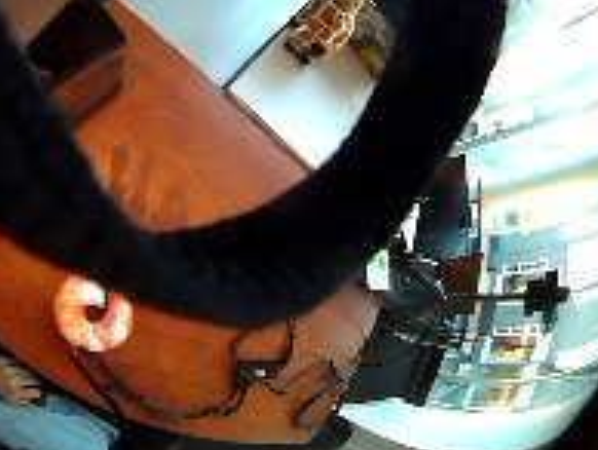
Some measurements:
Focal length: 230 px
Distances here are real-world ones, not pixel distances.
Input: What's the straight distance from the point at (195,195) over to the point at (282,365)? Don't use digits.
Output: forty centimetres
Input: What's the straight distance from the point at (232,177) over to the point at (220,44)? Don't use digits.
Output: twenty-nine centimetres
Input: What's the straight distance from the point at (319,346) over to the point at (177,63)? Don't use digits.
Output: sixty-nine centimetres
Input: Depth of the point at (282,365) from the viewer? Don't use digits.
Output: forty-eight centimetres
